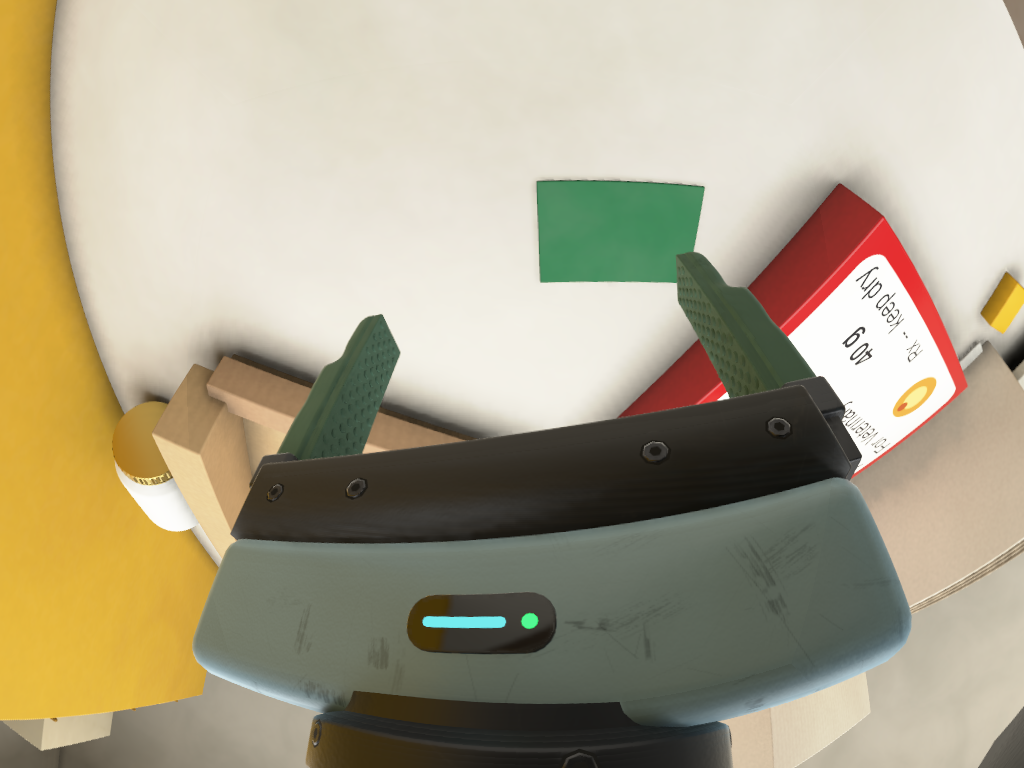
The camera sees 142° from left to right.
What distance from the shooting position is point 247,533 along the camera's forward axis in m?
0.065

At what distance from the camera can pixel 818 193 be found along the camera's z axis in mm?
195

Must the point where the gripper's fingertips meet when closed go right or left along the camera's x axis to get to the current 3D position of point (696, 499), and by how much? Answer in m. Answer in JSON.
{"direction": "right", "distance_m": 0.019}

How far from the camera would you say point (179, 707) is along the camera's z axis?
1.210m

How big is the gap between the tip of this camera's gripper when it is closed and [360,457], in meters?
0.094

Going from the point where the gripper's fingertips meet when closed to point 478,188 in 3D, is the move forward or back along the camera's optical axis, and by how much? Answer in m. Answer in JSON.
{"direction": "forward", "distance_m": 0.069}

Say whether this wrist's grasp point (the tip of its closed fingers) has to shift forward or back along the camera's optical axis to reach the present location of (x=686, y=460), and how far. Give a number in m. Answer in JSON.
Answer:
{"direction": "back", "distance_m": 0.094}

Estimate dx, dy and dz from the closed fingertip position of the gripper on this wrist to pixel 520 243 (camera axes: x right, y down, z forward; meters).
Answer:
(-0.001, -0.057, 0.095)

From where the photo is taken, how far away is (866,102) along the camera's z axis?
0.142 meters

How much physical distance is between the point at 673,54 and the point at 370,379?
0.213m

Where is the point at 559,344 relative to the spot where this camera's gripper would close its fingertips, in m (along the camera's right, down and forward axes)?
(0.029, 0.000, 0.154)

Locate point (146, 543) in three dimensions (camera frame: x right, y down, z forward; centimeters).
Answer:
(-69.4, 30.3, 52.5)

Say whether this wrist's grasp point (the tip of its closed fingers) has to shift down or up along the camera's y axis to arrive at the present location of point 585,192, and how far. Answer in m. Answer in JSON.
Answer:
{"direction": "up", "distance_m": 0.079}

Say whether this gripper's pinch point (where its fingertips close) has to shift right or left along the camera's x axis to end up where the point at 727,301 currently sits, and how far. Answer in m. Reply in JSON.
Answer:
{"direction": "right", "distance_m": 0.054}

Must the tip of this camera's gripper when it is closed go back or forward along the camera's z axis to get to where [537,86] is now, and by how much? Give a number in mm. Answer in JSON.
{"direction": "forward", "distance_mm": 24}

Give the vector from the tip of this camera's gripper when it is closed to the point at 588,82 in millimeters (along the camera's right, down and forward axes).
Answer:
(33, -125, 20)

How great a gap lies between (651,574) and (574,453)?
23mm

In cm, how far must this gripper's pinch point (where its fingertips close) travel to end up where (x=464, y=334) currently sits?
15.6

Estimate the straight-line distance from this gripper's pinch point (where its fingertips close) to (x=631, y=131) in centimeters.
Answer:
12.8

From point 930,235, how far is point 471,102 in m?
0.357
